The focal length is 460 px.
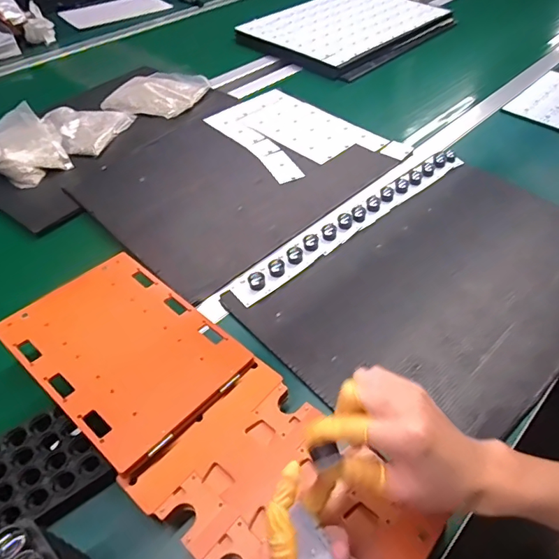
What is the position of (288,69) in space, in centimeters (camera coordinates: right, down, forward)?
(2.4, -50.6, 109.2)

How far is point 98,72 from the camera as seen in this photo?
4.140 feet

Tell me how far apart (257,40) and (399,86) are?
0.540 meters

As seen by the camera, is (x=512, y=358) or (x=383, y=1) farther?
(x=383, y=1)

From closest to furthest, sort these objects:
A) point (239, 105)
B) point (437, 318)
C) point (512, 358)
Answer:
point (512, 358) < point (437, 318) < point (239, 105)

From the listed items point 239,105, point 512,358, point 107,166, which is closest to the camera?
point 512,358

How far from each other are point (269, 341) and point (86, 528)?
9.81 inches

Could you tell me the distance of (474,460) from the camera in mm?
335

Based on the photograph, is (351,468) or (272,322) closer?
(351,468)

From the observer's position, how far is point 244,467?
42.9 cm

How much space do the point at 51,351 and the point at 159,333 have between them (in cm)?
10.6

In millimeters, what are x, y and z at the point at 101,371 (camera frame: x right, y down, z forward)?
(-176, 92, 483)

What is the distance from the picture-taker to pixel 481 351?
1.675ft

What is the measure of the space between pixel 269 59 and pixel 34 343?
2.897 feet

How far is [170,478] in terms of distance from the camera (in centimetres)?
42.9

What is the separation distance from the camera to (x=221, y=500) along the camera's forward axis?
16.22 inches

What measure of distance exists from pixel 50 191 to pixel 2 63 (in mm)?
633

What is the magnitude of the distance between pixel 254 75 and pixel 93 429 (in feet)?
3.139

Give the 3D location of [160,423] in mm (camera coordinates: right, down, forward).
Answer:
(-109, 134, 445)

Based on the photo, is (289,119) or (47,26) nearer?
(289,119)

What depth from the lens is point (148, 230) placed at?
2.298 ft

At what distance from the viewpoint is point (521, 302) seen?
0.547 metres

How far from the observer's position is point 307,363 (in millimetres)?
527
